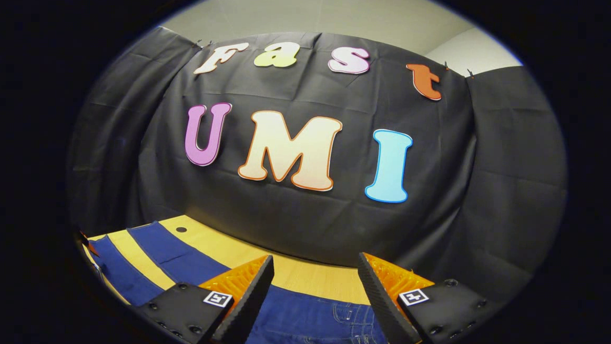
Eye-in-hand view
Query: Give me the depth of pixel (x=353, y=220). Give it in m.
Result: 0.551 meters, roughly.
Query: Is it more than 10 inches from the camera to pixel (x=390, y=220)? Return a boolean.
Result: True
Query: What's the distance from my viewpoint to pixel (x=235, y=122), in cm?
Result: I'd say 62.8 centimeters.
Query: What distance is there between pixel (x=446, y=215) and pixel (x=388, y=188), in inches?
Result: It comes to 14.0 inches.
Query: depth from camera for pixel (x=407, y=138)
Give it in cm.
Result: I'd say 54.5 centimeters.
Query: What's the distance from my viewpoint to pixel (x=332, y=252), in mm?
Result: I'd say 555 millimeters.
